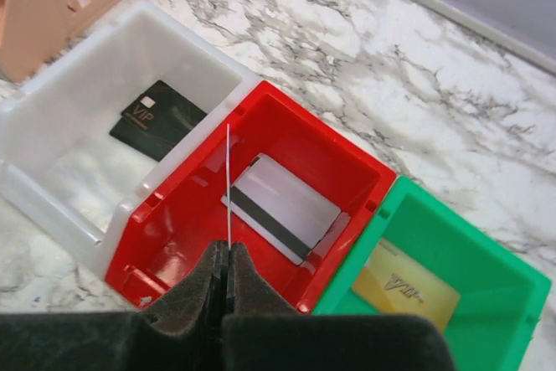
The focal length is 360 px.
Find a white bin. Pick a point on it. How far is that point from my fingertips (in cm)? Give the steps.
Where the fingertips would meet: pixel (230, 249), depth ~ 14.9 cm
White bin: pixel (74, 177), depth ~ 30.7 cm
Ahead = object depth - fingertip depth = 30.7 - 14.9 = 15.8 cm
Right of the fingertips ~ -13.8 cm
Down from the fingertips ~ -4.0 cm
Distance = sqrt(ahead**2 + right**2 + down**2) = sqrt(15.8**2 + (-13.8)**2 + (-4.0)**2) = 21.4 cm
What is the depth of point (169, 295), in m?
0.089
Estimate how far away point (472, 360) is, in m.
0.242
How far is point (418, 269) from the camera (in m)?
0.305
